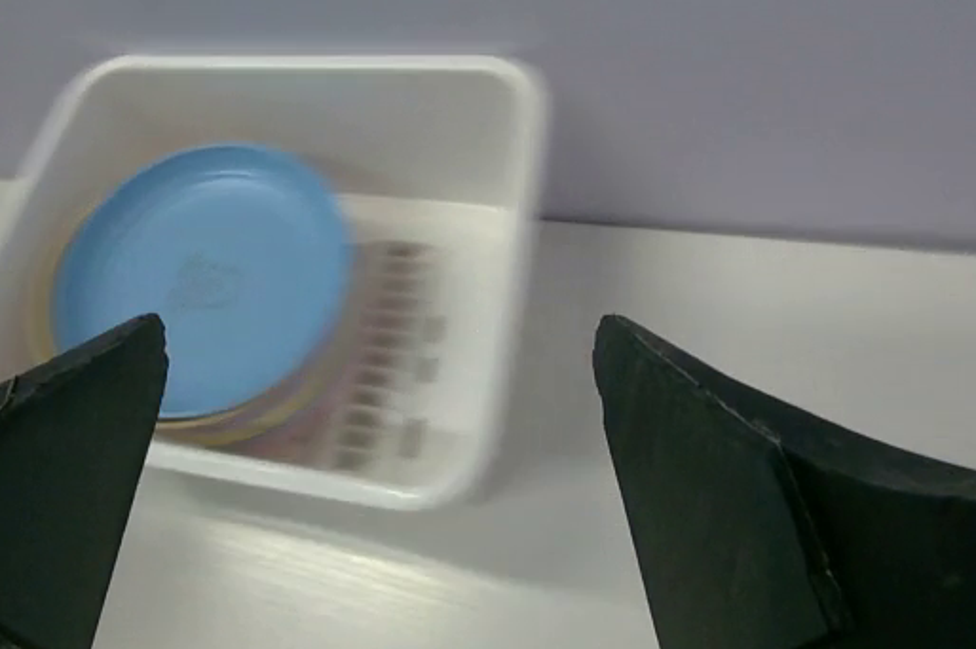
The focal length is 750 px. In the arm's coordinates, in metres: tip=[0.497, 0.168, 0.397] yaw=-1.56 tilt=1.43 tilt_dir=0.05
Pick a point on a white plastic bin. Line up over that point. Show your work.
White plastic bin: pixel (428, 143)
Going straight down, the gripper lands at: (539, 577)
Offset right in the picture: about -0.048 m
Offset up in the picture: about 0.274 m
Picture right, in the arm's axes = (cos(yaw), sin(yaw)) = (cos(-1.56), sin(-1.56)) = (0.011, -1.000)
Picture up, in the arm's axes = (-sin(yaw), cos(yaw)) = (1.000, 0.011)
Move = offset right * picture right + offset up * picture up = -0.048 * (0.011, -1.000) + 0.274 * (1.000, 0.011) = (0.273, 0.051) m
Target = tip + move = (0.497, 0.168) + (0.273, 0.051) = (0.770, 0.219) m
Distance to move = sqrt(0.273^2 + 0.051^2) = 0.278 m
Lined up before moving (within 0.02 m)? 0.278 >= 0.02, so no
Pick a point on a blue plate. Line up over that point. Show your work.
Blue plate: pixel (225, 241)
Going straight down, the gripper lands at: (539, 577)
Offset right in the picture: about -0.183 m
Offset up in the picture: about 0.196 m
Picture right, in the arm's axes = (cos(yaw), sin(yaw)) = (cos(-1.56), sin(-1.56)) = (0.011, -1.000)
Picture up, in the arm's axes = (-sin(yaw), cos(yaw)) = (1.000, 0.011)
Move = offset right * picture right + offset up * picture up = -0.183 * (0.011, -1.000) + 0.196 * (1.000, 0.011) = (0.194, 0.185) m
Target = tip + move = (0.497, 0.168) + (0.194, 0.185) = (0.691, 0.353) m
Distance to move = sqrt(0.194^2 + 0.185^2) = 0.268 m
Lined up before moving (within 0.02 m)? 0.268 >= 0.02, so no
